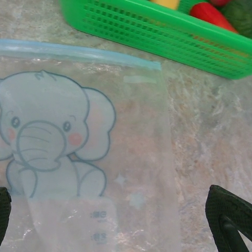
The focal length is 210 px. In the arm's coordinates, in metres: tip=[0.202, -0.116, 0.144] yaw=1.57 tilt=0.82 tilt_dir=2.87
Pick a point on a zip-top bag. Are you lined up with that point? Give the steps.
Zip-top bag: pixel (60, 158)
Spot straight below the gripper: (73, 194)
Gap right in the picture ≈ -0.017 m
Gap up in the picture ≈ 0.039 m
Picture right, in the arm's axes = (cos(yaw), sin(yaw)) = (cos(1.57), sin(1.57)) = (0.001, 1.000)
Picture up, in the arm's axes = (-sin(yaw), cos(yaw)) = (-1.000, 0.001)
Move = gap right × picture right + gap up × picture up = -0.017 × (0.001, 1.000) + 0.039 × (-1.000, 0.001) = (-0.039, -0.017) m
Target = tip + move = (0.202, -0.116) + (-0.039, -0.017) = (0.163, -0.133) m
Distance to move = √((-0.039)² + (-0.017)²) = 0.043 m
Lined up (within 0.02 m)? 0.043 ≥ 0.02, so no
